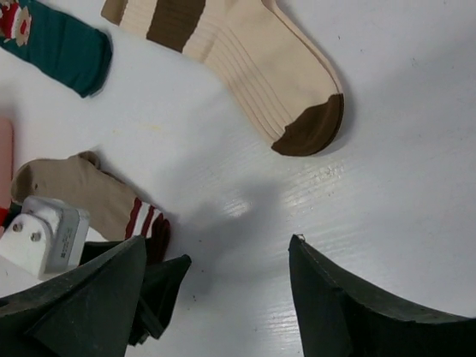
If a photographer sorted just the plain tan-brown ribbed fabric sock @ <281, 79> and the tan sock @ <73, 180> into near and far layers, would the plain tan-brown ribbed fabric sock @ <281, 79> go in the background or the foreground?
A: the foreground
B: the background
A
If a depth image from this camera shows near things brighter, would the tan sock @ <73, 180> appear darker than the plain tan-brown ribbed fabric sock @ <281, 79>?
A: yes
B: no
A
Suppose this photo were printed on window glass so it reads correctly from indoors. Seen from indoors, is the tan sock @ <73, 180> to the left or right of the plain tan-brown ribbed fabric sock @ <281, 79>?
A: left
B: right
A
In a copy of this image mirrored top-to-bottom, is the plain tan-brown ribbed fabric sock @ <281, 79> to the right or left of the tan sock @ <73, 180>?
A: left
B: right
B
